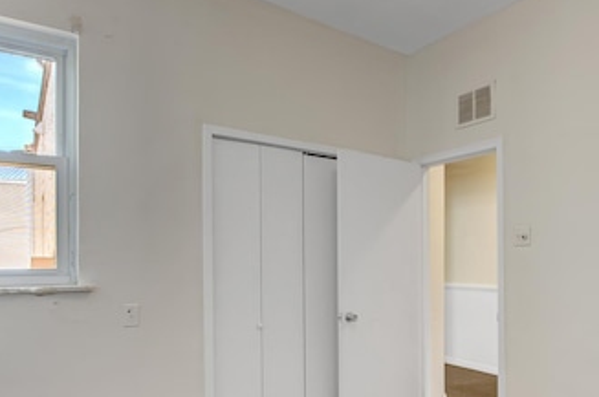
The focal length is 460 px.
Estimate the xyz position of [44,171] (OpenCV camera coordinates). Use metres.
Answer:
(-1.25, -0.11, 2.72)

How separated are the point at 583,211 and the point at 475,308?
10.0 ft

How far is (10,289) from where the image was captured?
2469mm

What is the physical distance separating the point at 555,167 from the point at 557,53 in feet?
2.21

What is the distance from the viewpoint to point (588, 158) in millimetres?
2376

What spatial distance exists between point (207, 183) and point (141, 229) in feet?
1.49

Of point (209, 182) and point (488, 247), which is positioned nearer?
point (209, 182)

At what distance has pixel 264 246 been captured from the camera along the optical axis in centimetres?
315

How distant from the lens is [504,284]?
2.78 m

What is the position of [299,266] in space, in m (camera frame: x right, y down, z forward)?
(0.03, 0.49, 3.25)

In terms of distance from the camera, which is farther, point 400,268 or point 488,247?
point 488,247

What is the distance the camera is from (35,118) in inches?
109

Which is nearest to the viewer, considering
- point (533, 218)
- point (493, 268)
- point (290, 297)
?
point (533, 218)

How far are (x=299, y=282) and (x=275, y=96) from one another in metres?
1.26

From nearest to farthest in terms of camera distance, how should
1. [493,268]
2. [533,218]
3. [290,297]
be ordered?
[533,218] < [290,297] < [493,268]

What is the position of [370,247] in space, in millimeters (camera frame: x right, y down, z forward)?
(537, 366, 3289)

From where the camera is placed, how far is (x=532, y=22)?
280cm

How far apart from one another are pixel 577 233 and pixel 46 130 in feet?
9.58

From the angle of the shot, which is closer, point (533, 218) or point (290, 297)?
point (533, 218)

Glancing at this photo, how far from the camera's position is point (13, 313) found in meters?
2.47

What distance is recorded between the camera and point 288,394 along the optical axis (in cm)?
308

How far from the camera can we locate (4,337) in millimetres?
2446

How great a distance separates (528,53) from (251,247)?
2.15m
